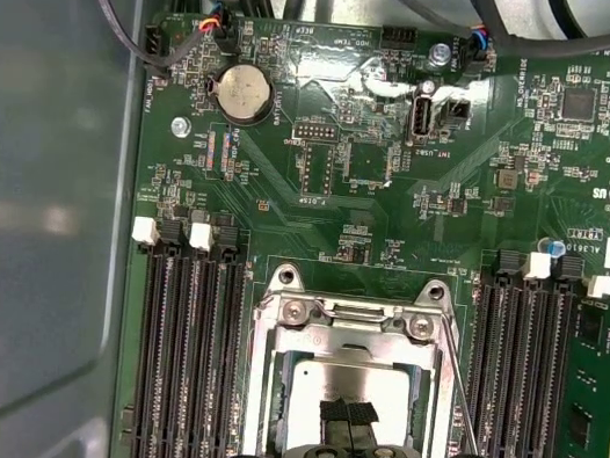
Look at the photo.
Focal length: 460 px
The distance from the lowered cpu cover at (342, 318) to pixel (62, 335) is 9.3 centimeters.
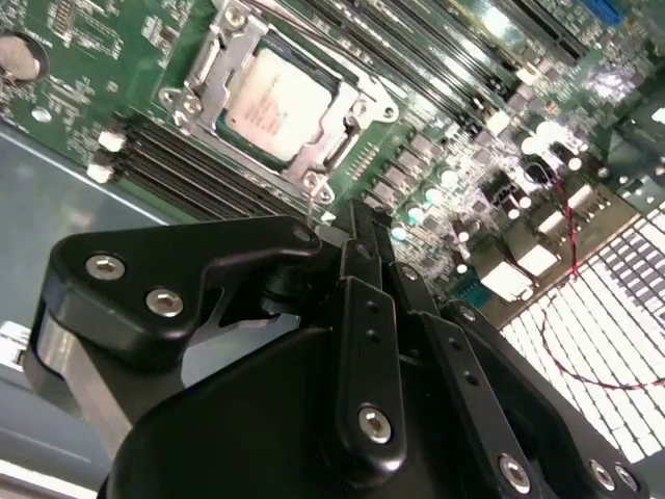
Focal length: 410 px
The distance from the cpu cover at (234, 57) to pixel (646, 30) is 18.1 centimeters.
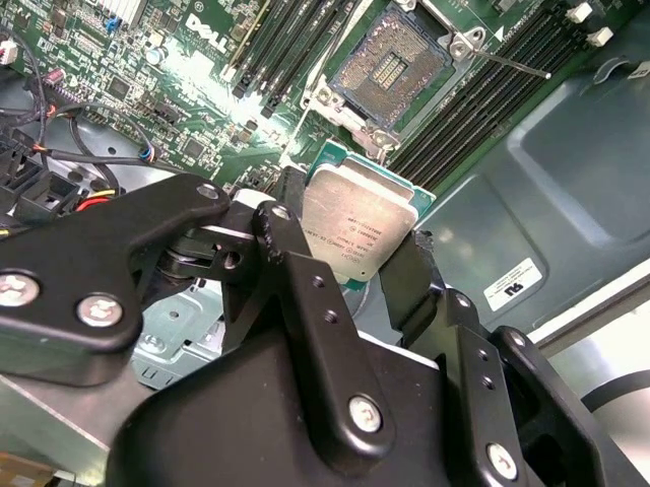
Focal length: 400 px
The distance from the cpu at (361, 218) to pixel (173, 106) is 18.1 centimeters.
